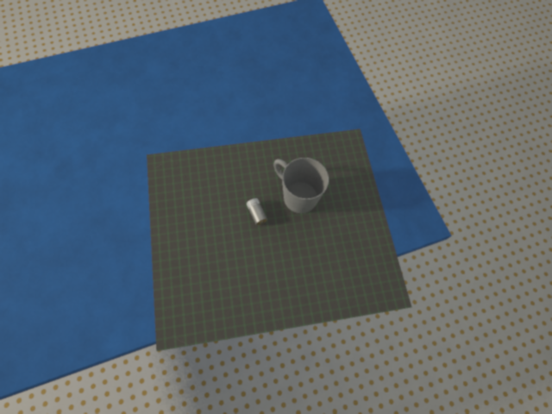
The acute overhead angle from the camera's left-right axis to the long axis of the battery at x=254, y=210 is 66°.
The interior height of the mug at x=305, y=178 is 9.1 cm.
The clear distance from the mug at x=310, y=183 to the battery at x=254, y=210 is 5.1 cm.
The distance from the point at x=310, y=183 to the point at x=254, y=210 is 13.9 cm.
